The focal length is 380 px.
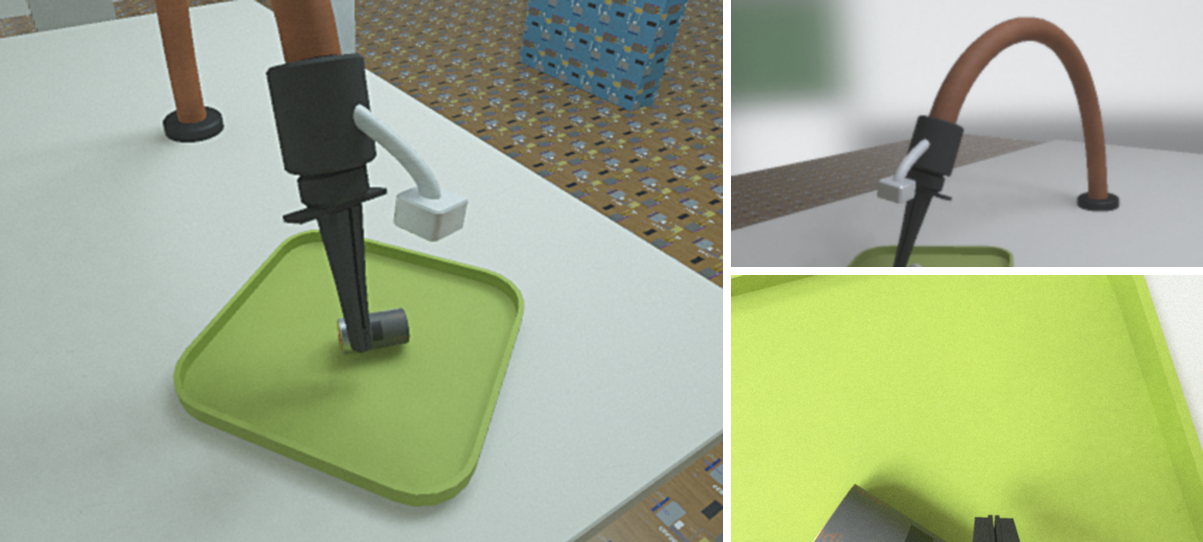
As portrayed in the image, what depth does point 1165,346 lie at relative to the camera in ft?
0.521

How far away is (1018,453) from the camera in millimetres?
161

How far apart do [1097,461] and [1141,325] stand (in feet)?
0.204

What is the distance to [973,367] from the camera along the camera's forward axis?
0.521ft

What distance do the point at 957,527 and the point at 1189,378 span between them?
0.130 meters

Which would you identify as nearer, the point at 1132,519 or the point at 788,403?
the point at 788,403

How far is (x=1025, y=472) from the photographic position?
0.161 m

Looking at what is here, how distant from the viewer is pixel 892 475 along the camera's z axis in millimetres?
151

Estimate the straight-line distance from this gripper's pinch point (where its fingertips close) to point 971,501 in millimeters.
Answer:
30

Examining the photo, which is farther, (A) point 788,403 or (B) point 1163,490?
(B) point 1163,490

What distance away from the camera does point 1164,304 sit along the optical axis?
0.180m

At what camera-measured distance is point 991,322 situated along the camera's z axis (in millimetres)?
161

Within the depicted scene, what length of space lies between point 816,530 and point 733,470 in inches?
1.51

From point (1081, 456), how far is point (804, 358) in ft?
0.401

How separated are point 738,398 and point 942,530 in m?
0.094

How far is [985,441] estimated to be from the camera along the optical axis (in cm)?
15.8

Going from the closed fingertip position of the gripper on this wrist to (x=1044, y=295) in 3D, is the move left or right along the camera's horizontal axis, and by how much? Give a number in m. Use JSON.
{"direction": "right", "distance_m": 0.026}

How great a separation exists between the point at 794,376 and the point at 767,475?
0.039 meters

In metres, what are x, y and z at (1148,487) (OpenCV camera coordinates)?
(0.083, 0.036, 0.171)

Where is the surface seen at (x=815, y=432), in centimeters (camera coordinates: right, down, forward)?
(-5.9, 0.9, 14.7)

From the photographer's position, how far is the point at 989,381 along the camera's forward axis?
0.524 ft

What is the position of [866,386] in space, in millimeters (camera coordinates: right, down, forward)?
(-40, -9, 151)

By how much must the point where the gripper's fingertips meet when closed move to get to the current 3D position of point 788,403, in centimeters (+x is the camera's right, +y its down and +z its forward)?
(-7.8, -4.3, 1.8)
